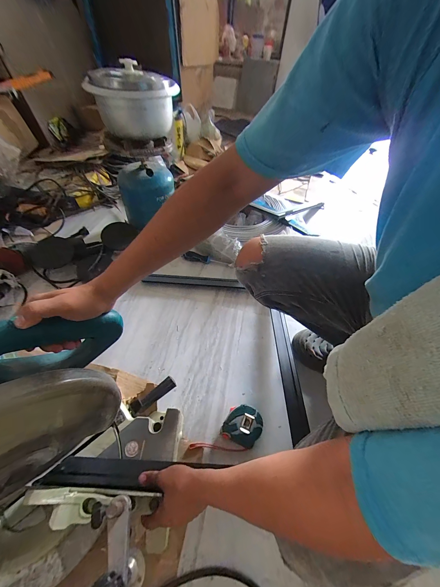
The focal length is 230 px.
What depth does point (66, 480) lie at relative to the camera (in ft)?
1.298

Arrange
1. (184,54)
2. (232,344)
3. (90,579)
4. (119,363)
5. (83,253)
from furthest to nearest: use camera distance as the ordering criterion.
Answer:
(184,54)
(83,253)
(232,344)
(119,363)
(90,579)

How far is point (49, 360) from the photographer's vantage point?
35.2 cm

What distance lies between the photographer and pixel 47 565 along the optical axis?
13.54 inches

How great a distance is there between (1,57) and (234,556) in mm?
1776

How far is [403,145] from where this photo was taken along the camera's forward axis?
0.202 metres

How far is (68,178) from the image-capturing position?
3.451 ft

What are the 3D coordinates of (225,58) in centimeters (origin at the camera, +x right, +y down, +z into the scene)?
(4.6, -208.8, 205.4)

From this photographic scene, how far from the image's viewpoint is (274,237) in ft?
1.579

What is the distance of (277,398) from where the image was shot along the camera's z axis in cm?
58.4

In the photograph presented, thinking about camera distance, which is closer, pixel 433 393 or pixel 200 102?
pixel 433 393

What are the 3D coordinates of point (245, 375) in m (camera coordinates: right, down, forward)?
(0.070, 0.221, 0.619)

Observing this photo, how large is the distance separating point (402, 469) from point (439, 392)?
57 millimetres

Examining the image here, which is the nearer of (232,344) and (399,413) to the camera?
(399,413)

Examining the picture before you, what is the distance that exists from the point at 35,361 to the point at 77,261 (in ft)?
1.817

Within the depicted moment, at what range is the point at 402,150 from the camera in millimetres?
205

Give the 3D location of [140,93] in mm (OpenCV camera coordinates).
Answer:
(-208, -523, 606)

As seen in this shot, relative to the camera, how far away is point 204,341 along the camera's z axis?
0.679 m

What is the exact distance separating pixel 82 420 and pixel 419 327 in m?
0.416

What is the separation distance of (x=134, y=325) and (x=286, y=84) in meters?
0.638

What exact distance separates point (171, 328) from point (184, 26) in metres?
1.388

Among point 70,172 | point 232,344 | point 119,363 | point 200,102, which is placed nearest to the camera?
point 119,363

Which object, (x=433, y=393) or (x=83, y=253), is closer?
(x=433, y=393)
